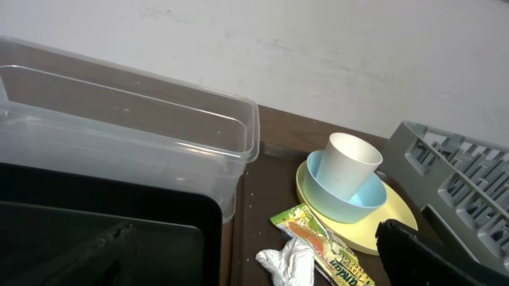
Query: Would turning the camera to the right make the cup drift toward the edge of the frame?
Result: No
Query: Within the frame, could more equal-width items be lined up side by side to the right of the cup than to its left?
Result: No
